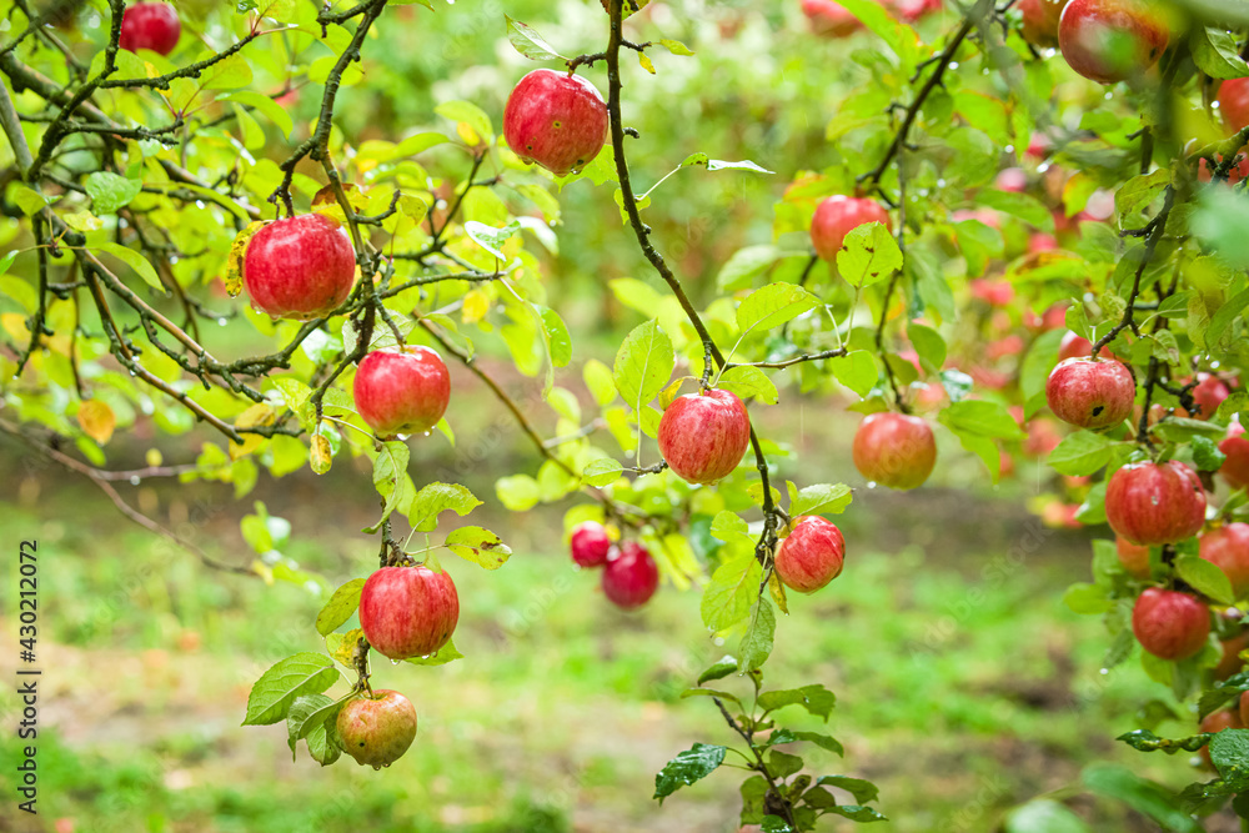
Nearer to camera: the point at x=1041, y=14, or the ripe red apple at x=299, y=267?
the ripe red apple at x=299, y=267
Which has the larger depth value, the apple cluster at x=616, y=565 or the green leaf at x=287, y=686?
the apple cluster
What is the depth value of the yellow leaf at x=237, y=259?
roughly 80.7 cm
